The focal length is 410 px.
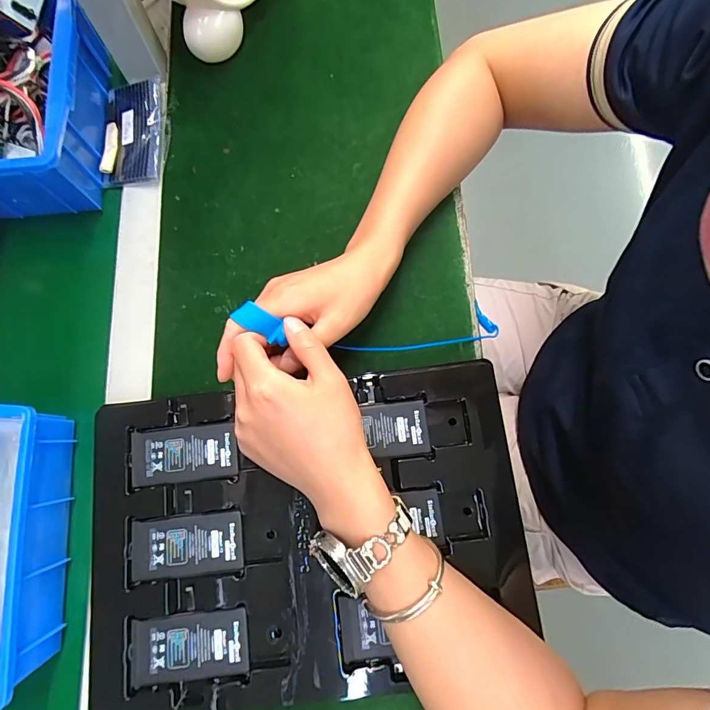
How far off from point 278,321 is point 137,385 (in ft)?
0.538

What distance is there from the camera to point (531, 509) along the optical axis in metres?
0.474

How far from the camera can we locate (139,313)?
37.2 centimetres

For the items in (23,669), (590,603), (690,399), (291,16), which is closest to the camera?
(690,399)

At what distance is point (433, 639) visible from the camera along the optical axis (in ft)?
0.873

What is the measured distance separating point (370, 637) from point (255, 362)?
0.222 m

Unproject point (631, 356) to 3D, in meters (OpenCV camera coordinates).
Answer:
(0.188, 0.000, 0.289)

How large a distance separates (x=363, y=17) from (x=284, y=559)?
1.813 feet

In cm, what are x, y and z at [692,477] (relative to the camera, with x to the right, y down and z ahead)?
(18.9, 6.8, 24.2)

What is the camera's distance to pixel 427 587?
26.1 centimetres

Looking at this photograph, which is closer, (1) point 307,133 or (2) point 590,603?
(1) point 307,133

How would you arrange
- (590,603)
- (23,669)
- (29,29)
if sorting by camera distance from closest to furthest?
(23,669) < (29,29) < (590,603)

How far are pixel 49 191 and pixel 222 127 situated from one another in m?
0.177

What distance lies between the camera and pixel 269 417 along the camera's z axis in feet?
0.849

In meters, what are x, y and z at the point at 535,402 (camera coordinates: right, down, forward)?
(0.194, 0.051, 0.453)

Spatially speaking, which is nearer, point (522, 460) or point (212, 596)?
point (212, 596)

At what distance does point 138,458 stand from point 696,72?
45.7cm

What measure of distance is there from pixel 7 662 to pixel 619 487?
443 mm

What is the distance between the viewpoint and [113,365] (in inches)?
14.27

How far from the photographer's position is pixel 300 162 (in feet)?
1.340

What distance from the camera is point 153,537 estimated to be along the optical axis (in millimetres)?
316

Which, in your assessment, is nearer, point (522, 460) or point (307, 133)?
point (307, 133)

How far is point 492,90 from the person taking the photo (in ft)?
1.164
